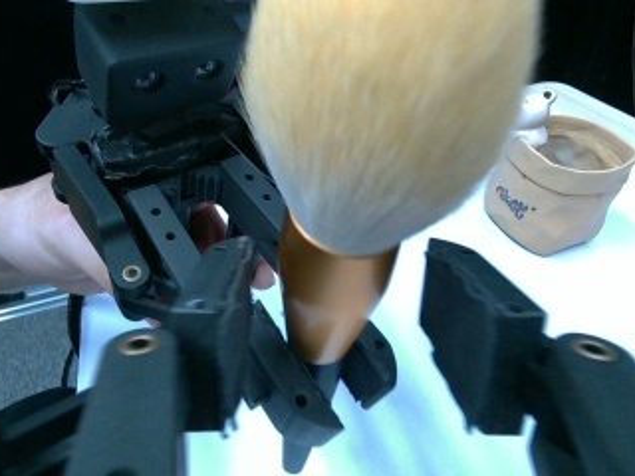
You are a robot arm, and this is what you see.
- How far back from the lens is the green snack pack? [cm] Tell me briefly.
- I can't find the green snack pack in this picture.
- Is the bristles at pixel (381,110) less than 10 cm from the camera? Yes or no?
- Yes.
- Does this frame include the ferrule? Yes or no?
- Yes.
